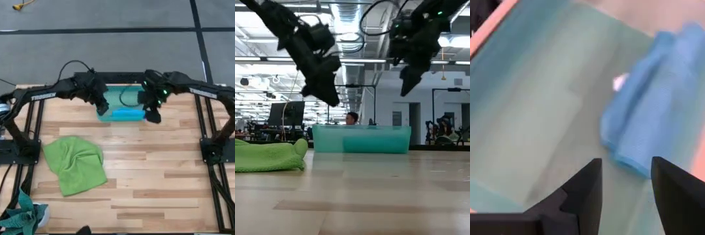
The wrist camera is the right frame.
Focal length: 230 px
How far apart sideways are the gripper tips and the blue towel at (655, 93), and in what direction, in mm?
right 36 mm
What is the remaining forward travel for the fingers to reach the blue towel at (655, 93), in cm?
11.2 cm
